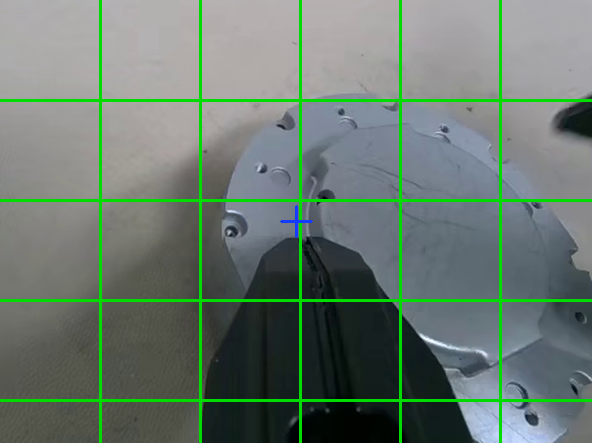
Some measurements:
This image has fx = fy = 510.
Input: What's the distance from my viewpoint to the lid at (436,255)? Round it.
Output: The distance from the camera to the lid at (436,255) is 0.11 m.
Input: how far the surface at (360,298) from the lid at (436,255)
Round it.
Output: Straight-line distance, the surface at (360,298) to the lid at (436,255): 0.05 m.
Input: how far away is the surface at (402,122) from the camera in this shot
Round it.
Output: The camera is separated from the surface at (402,122) by 0.14 m.
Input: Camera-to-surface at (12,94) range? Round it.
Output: By my estimate, the surface at (12,94) is 0.13 m from the camera.
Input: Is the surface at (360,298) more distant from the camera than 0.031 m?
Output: yes
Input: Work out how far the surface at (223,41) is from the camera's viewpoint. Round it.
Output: The camera sees the surface at (223,41) at a depth of 0.17 m.
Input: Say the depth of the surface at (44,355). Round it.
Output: Looking through the camera, the surface at (44,355) is about 0.10 m away.
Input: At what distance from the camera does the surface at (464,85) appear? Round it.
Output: The z-distance from the camera to the surface at (464,85) is 0.21 m.
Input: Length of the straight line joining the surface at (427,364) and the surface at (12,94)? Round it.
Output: The distance separating the surface at (427,364) and the surface at (12,94) is roughly 0.13 m.
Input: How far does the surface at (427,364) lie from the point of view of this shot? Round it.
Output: The surface at (427,364) appears at a camera distance of 0.07 m.
